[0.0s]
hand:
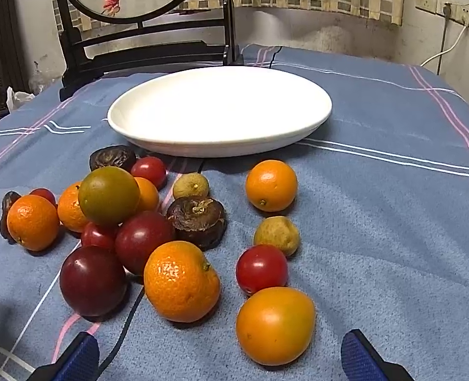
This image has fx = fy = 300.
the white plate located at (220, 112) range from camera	37 cm
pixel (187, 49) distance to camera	52 cm
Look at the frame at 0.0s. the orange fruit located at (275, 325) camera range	12 cm
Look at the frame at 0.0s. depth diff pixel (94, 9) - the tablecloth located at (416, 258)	30 cm
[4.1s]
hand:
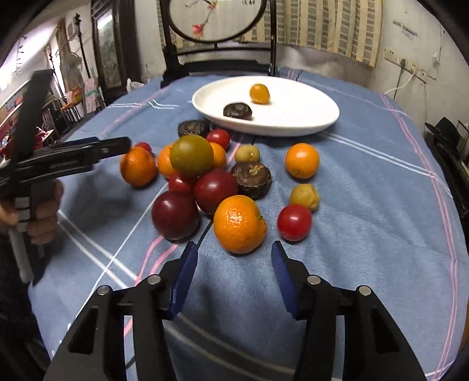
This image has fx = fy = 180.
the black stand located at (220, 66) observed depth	43 cm
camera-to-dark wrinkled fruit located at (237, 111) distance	24 cm
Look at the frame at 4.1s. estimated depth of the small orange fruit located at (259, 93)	28 cm
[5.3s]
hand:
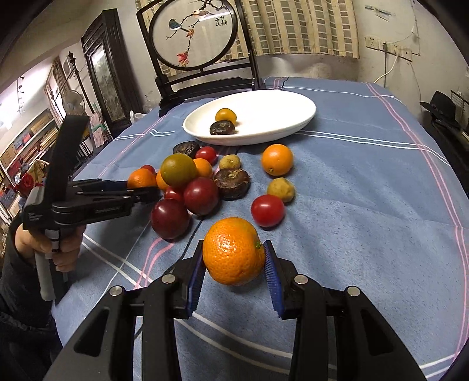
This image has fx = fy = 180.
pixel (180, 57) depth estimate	43 cm
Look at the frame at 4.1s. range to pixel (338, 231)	15 cm
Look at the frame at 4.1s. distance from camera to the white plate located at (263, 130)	21 cm
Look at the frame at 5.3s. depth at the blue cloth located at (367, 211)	15 cm
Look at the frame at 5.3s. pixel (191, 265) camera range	9 cm
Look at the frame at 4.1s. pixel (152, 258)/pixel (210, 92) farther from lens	pixel (210, 92)
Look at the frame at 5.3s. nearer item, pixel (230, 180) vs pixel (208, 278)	pixel (208, 278)
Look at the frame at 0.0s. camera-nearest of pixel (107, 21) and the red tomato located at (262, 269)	the red tomato located at (262, 269)
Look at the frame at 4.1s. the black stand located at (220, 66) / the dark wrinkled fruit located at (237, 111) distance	33 cm
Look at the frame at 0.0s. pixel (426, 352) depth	13 cm
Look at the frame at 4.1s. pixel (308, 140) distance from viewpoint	24 cm
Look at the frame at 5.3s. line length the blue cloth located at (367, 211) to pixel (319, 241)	7 cm
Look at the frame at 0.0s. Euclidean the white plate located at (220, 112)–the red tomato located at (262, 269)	26 cm
